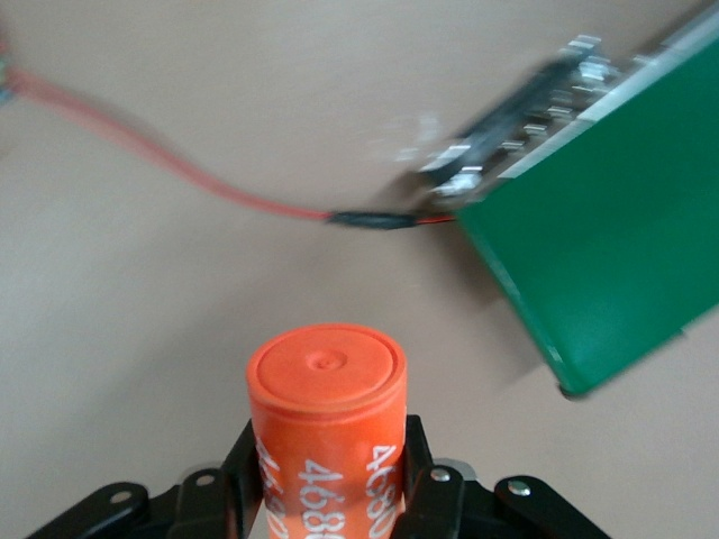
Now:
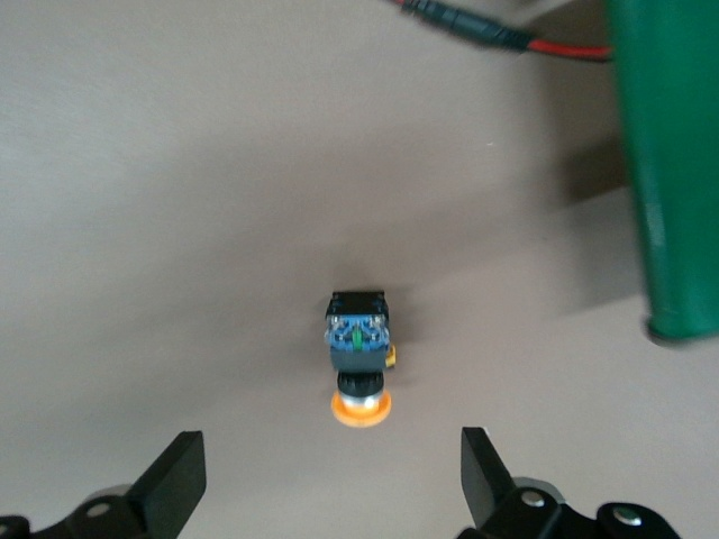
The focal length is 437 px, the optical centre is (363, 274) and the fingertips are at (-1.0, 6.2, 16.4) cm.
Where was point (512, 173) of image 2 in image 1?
[435, 298]
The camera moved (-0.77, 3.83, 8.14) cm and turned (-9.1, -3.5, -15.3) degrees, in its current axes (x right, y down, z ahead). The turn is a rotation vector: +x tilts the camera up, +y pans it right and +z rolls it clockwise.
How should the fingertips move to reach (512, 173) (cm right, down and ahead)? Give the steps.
Match in image 1: (435, 298)
Lens distortion: small
Corrected for the turn = (435, 298) rotated by (9.1, 3.5, 15.3) degrees = (463, 251)
Parallax in y = 251 - 173 = 78 px
Pixels from centre = 251 - 274 = -23 px
Depth = (focal length * move down - pixels from centre * move ahead) / parallax = (437 * 3.83 - (-23) * 8.14) / 78 = (1673.71 - (-187.22)) / 78 = 1860.93 / 78 = 23.9 cm
Right of the camera = (x - centre x) * depth / focal length = (512 - 363) * 23.9 / 437 = 8.1 cm
Down from the camera = (y - centre y) * depth / focal length = (173 - 274) * 23.9 / 437 = -5.5 cm
From the fingertips = (right, down, depth) - fingertips = (8.1, -5.5, 23.9) - (-1.0, 6.2, 16.4) = (9.1, -11.7, 7.5) cm
Between the fingers? no
